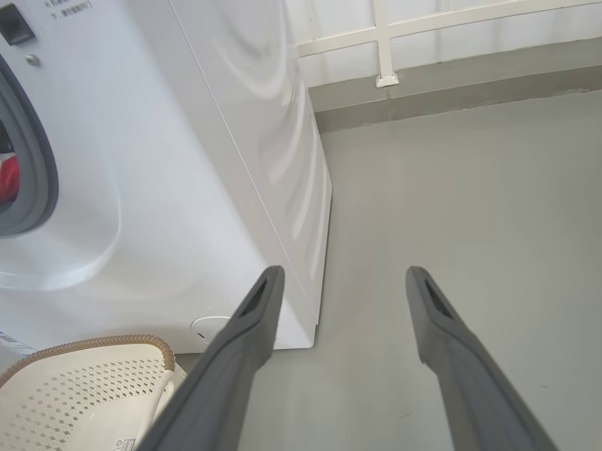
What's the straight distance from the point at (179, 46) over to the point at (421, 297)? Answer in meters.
0.231
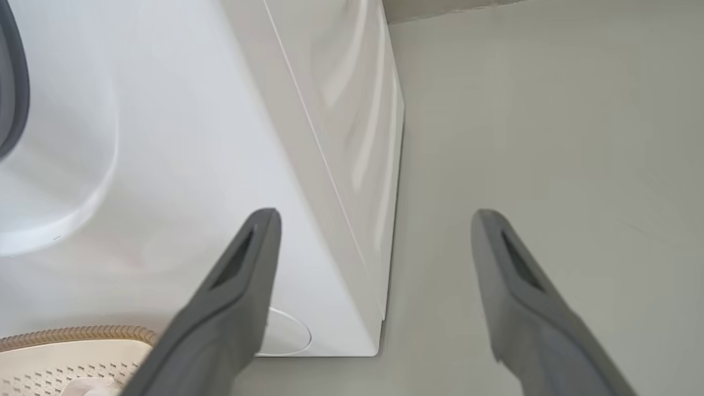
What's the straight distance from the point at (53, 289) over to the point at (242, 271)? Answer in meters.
0.464
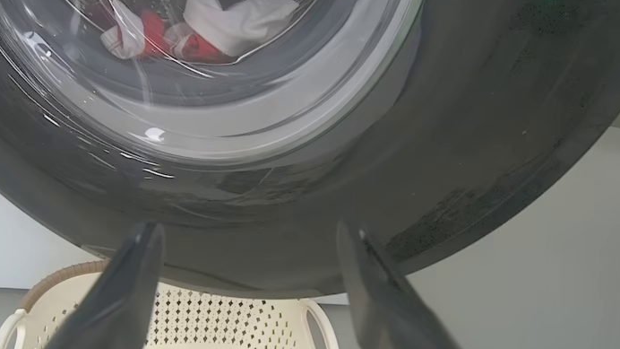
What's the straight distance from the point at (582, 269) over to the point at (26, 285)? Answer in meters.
0.898
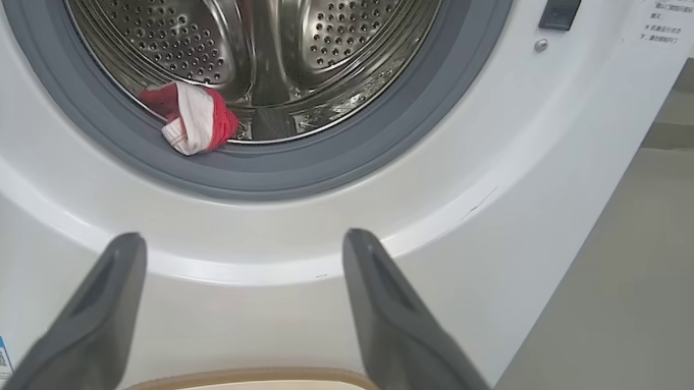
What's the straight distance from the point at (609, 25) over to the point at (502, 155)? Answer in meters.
0.111
